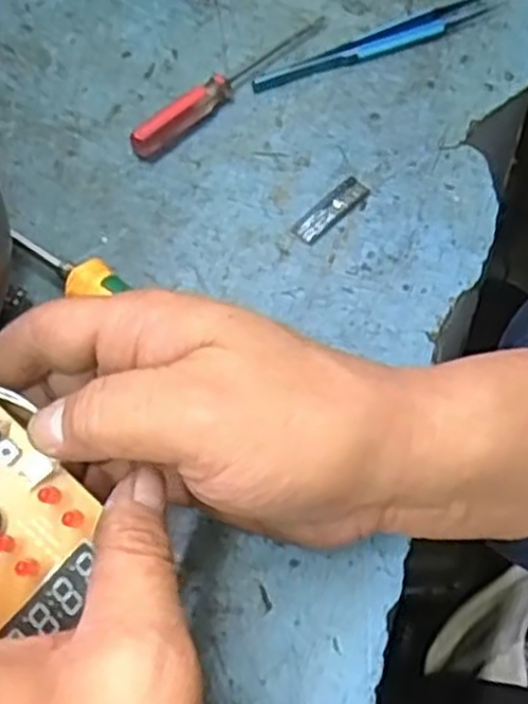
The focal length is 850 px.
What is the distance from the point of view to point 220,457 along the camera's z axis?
243 mm

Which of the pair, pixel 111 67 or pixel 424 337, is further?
pixel 111 67

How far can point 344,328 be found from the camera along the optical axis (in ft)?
1.18

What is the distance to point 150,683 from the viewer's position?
215mm

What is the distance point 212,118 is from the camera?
0.41 m

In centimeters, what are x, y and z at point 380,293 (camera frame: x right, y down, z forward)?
(4.9, -2.5, 36.6)

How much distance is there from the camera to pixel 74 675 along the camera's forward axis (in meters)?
0.21

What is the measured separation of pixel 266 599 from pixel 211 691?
1.45 inches

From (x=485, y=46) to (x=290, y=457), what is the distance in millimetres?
280

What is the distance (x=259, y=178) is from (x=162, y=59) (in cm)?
9.2

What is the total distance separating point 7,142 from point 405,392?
247 mm

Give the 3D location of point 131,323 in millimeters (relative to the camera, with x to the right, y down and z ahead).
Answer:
(-42, -9, 268)

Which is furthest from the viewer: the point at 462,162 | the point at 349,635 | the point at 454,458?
the point at 462,162

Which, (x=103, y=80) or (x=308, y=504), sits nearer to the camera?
(x=308, y=504)

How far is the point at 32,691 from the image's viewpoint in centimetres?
20.6

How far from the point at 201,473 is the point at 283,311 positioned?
0.425ft

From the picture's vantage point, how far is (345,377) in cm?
26.3

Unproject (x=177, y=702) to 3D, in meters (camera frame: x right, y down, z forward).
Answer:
(-0.022, 0.088, 0.216)

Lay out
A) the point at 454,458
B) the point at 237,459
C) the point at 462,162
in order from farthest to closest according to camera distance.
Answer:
1. the point at 462,162
2. the point at 454,458
3. the point at 237,459

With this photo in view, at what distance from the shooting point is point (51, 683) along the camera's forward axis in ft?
0.69

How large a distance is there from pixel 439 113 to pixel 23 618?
11.60 inches

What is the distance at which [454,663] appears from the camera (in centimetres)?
51.9

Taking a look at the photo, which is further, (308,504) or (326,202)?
(326,202)
